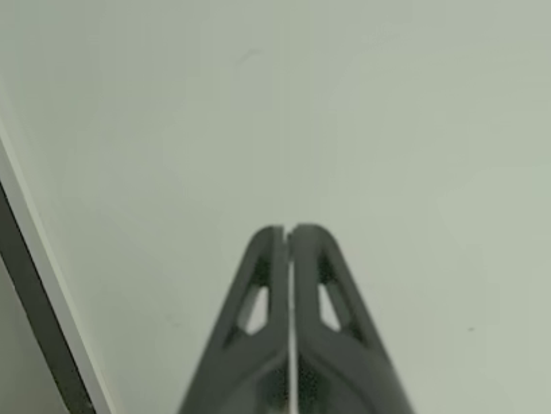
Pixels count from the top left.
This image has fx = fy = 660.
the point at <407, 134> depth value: 72.7cm
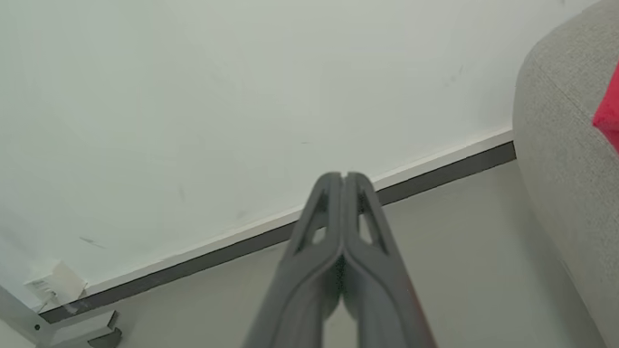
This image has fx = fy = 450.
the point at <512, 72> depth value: 69.8cm
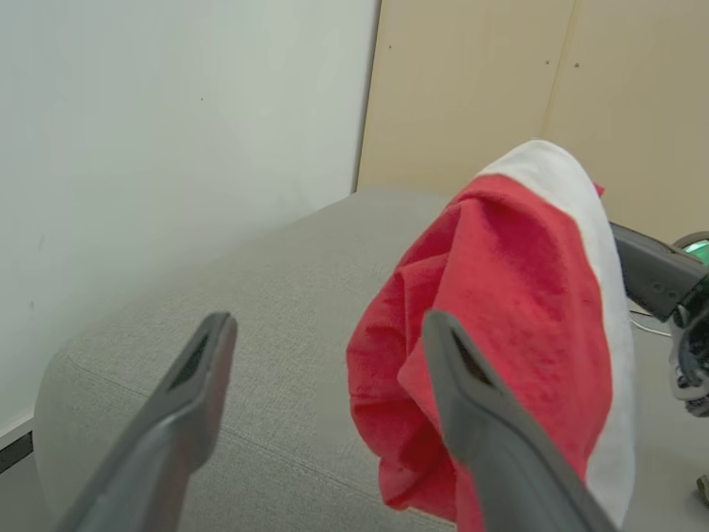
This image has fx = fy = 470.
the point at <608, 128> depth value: 126.2cm
